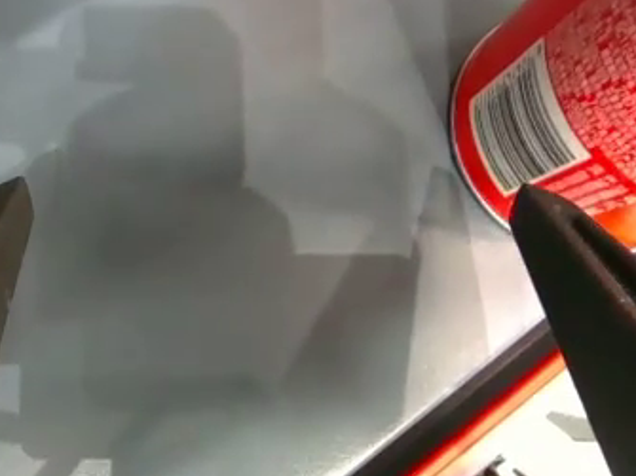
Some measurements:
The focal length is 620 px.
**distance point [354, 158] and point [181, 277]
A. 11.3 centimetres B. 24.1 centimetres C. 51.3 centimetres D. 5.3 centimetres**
D

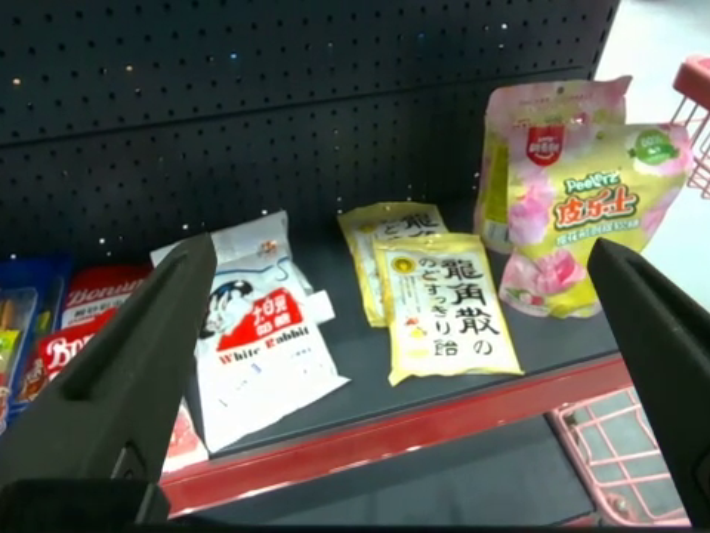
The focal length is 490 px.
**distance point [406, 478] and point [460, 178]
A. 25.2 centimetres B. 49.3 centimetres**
B

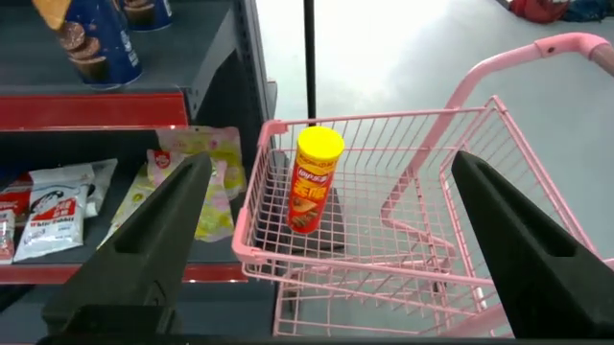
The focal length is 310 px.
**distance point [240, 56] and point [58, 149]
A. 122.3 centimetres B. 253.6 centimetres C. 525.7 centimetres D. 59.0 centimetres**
D

